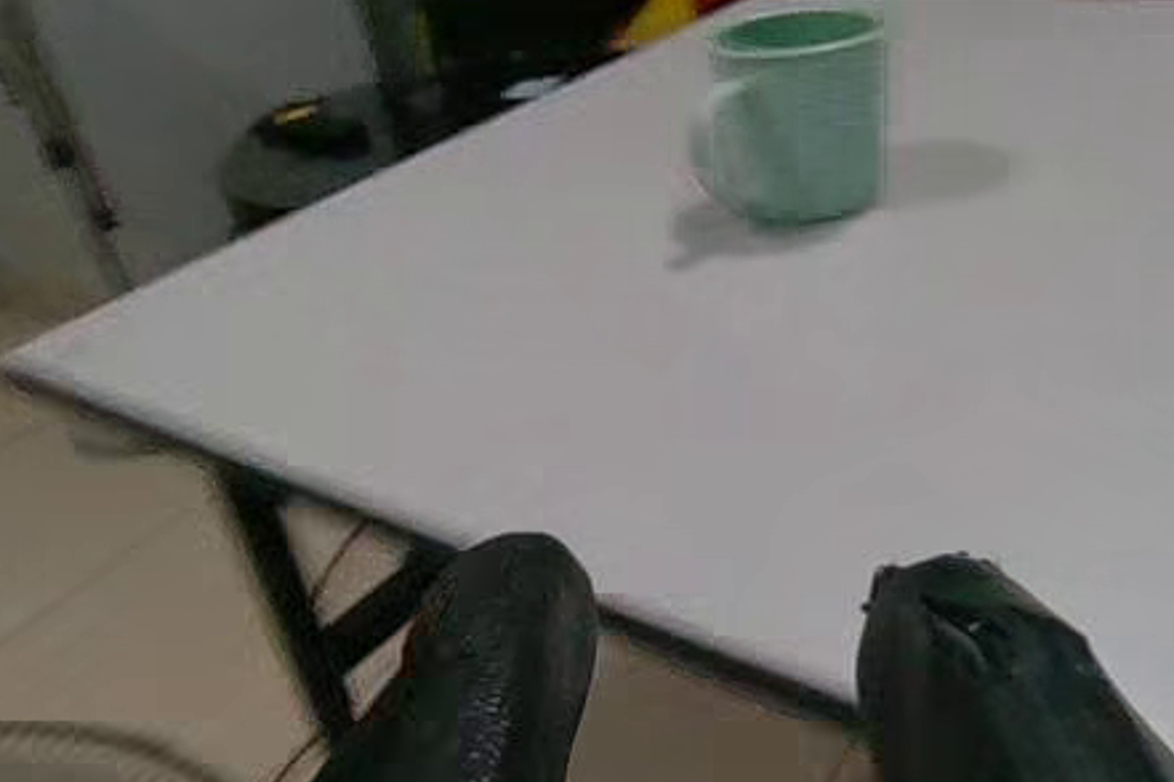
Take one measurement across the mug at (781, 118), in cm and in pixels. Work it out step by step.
True size ≈ 8.5 cm
Opposite edges: (701, 118), (885, 118)
Apparent size = 885 - 701 = 184 px
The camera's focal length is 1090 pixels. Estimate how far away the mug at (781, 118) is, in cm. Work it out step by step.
Distance = focal length * true size / apparent size = 1090 * 8.5 / 184 = 50.4 cm
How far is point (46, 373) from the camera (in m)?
0.49
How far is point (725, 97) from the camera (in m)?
0.46
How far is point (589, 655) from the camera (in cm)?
8.9
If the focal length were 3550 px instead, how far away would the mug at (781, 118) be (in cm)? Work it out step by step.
Distance = focal length * true size / apparent size = 3550 * 8.5 / 184 = 164.0 cm
